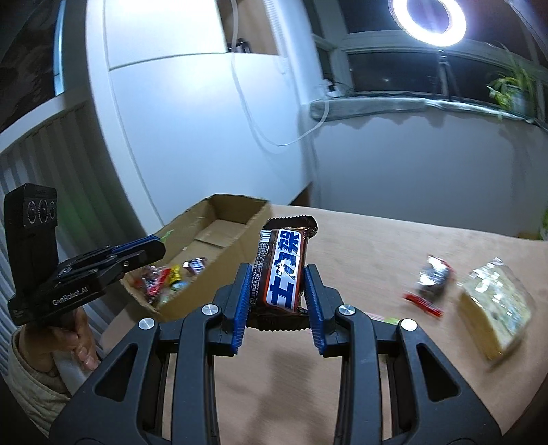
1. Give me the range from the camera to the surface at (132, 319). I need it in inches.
Approx. 10.1 in.
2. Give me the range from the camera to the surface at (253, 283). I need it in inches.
Approx. 4.3 in.
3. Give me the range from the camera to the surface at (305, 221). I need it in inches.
Approx. 5.5 in.
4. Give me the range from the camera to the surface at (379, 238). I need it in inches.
Approx. 12.1 in.
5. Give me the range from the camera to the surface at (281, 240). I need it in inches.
Approx. 5.1 in.
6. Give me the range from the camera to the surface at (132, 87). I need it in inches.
Approx. 10.2 in.
